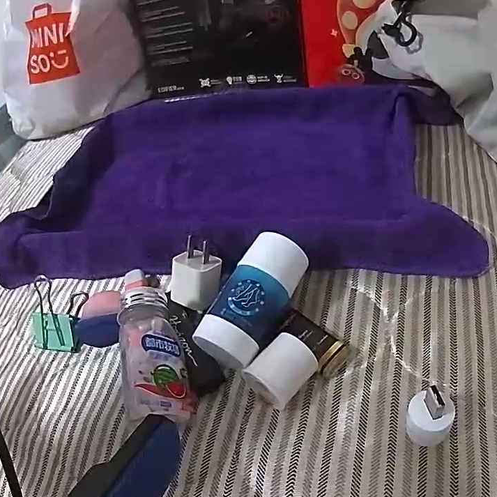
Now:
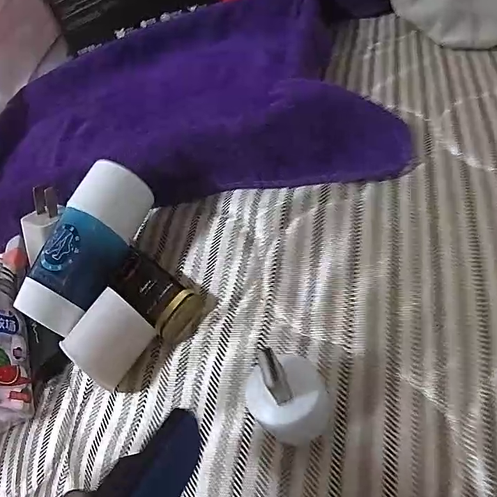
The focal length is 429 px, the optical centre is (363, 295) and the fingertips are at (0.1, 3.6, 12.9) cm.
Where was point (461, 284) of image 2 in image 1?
out of view
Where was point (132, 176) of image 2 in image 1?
[299, 250]
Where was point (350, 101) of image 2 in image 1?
[454, 220]
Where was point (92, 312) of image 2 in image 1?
[273, 350]
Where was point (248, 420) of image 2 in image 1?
[392, 432]
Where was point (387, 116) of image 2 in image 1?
[475, 232]
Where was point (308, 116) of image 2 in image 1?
[427, 228]
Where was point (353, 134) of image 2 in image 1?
[451, 244]
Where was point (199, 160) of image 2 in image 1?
[340, 245]
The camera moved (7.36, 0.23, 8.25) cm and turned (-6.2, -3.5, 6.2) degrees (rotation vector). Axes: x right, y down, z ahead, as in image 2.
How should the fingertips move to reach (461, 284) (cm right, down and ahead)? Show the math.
Same point in image 1: out of view, so can't triangulate
Estimated depth ≈ 15.5 cm
Right of the camera = (x - centre x) · depth / focal length = (461 - 363) · 15.5 / 429 = 3.5 cm
Down from the camera = (y - centre y) · depth / focal length = (284 - 295) · 15.5 / 429 = -0.4 cm
Offset = (right, down, depth) - fingertips = (3.5, -0.4, 15.5) - (0.1, 3.6, 12.9) = (3.4, -4.0, 2.6) cm
Would the fingertips close on that exact spot? no
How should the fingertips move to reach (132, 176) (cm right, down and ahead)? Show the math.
Same point in image 1: (299, 250)
Lens distortion: too large to triangulate
Estimated depth ≈ 16.0 cm
Right of the camera ≈ -9.9 cm
Down from the camera ≈ -5.1 cm
Offset = (right, down, depth) - fingertips = (-9.9, -5.1, 16.0) - (0.1, 3.6, 12.9) = (-10.0, -8.7, 3.1) cm
Would the fingertips close on that exact spot? no
